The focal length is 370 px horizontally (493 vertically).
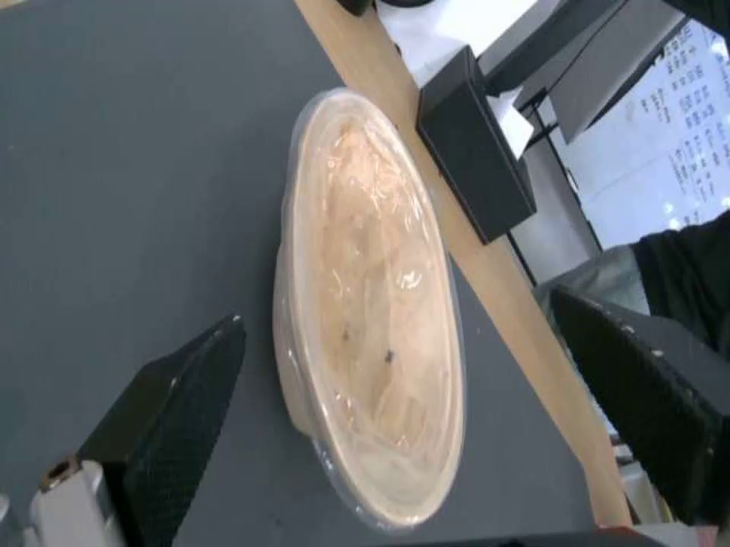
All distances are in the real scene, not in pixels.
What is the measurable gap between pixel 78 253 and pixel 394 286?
181 mm

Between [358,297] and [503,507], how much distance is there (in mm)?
238

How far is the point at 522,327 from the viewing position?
0.64 meters

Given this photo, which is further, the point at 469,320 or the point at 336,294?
the point at 469,320

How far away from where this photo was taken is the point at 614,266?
3.504 ft

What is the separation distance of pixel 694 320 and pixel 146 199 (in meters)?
1.19

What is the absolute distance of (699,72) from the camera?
6.590ft

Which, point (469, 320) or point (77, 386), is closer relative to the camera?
point (77, 386)

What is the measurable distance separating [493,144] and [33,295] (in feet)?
1.71

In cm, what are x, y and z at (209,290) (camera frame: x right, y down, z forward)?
(-8.0, 0.5, 19.5)

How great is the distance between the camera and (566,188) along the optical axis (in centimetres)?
262.9

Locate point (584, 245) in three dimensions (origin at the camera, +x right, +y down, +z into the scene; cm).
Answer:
(162.6, -18.9, 272.0)

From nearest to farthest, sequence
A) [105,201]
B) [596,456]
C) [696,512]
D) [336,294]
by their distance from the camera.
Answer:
[696,512], [105,201], [336,294], [596,456]

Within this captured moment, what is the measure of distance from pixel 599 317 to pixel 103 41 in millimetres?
243

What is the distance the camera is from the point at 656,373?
0.08 meters

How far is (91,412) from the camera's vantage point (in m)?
0.14

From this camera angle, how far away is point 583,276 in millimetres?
1133

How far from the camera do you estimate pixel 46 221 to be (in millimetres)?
147

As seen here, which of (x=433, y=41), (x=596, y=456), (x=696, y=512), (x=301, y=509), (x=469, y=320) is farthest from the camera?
(x=596, y=456)

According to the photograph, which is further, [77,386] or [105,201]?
[105,201]

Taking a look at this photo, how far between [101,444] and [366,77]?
44.4cm

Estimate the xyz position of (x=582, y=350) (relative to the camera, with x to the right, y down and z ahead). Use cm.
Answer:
(6.2, 1.5, 10.5)

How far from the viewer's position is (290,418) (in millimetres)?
207
